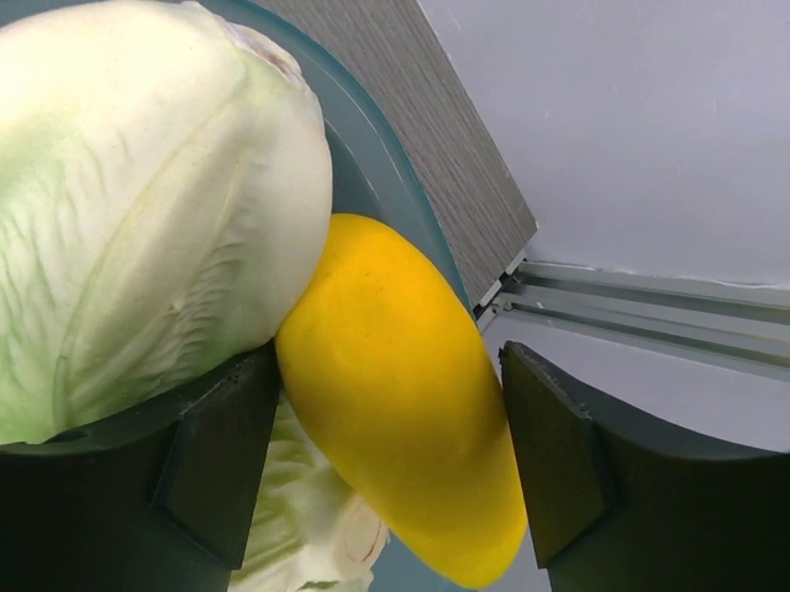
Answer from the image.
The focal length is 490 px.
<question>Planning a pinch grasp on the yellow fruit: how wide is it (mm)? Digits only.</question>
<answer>51</answer>
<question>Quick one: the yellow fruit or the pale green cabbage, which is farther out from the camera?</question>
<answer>yellow fruit</answer>
